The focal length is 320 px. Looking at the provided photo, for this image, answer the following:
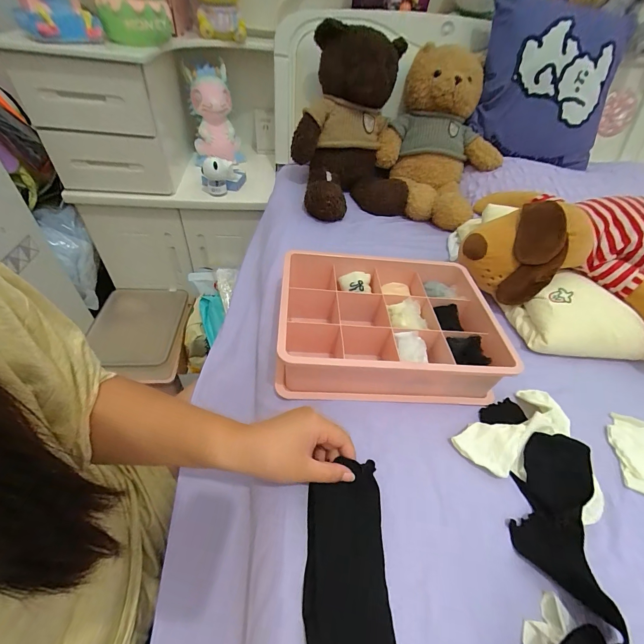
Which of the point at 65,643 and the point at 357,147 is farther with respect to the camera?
the point at 357,147

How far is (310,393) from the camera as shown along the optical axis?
0.41 m

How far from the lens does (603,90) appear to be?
0.78m

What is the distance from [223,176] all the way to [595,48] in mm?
939

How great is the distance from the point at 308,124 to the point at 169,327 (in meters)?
0.67

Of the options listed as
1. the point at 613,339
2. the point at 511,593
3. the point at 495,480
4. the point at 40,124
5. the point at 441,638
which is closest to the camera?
the point at 441,638

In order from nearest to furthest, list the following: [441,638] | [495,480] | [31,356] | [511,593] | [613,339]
[31,356] → [441,638] → [511,593] → [495,480] → [613,339]

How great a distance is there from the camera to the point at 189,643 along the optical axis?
0.32 m

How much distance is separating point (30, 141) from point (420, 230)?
0.95m

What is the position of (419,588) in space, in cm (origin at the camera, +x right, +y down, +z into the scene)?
(8.9, 24.2, 29.3)

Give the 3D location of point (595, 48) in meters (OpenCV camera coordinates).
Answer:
(0.647, -0.647, 0.761)

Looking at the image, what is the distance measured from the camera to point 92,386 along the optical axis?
317 mm

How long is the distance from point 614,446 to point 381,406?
294 millimetres

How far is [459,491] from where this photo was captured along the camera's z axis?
0.35m

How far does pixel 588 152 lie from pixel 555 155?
10.2cm

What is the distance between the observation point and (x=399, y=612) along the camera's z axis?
10.99 inches

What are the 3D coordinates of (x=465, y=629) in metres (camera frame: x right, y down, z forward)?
(0.122, 0.263, 0.276)

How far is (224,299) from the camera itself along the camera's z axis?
856 mm

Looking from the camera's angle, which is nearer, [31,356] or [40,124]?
[31,356]

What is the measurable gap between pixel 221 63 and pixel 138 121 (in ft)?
1.06

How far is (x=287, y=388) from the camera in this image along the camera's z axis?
408 mm

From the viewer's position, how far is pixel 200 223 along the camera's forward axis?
2.816 ft
